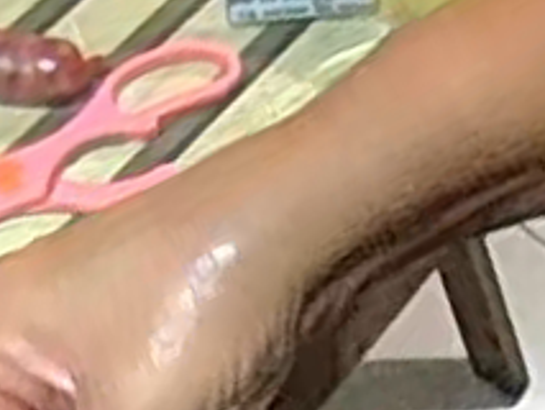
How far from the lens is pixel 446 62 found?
384 mm

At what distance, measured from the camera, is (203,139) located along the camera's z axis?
69.7 centimetres

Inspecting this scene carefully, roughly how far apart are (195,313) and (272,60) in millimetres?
364

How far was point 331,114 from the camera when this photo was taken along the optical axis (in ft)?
1.257

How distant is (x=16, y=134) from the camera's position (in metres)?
0.684

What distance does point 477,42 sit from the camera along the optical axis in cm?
38.7

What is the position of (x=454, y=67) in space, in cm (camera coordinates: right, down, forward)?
(4.3, -3.2, 38.4)

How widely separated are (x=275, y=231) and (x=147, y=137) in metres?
0.322

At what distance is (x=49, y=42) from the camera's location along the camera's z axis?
68.1cm

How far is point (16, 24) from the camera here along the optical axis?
2.350ft

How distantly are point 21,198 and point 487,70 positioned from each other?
31.9cm

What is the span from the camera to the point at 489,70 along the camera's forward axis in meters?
0.385

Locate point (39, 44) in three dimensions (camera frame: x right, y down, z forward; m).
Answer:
(-0.099, -0.068, 0.678)

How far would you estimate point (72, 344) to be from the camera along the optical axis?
0.377m

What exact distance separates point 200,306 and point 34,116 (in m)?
0.338

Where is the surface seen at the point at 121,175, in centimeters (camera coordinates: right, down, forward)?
(-6.4, -1.2, 67.5)

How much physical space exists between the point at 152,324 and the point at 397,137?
0.072 m
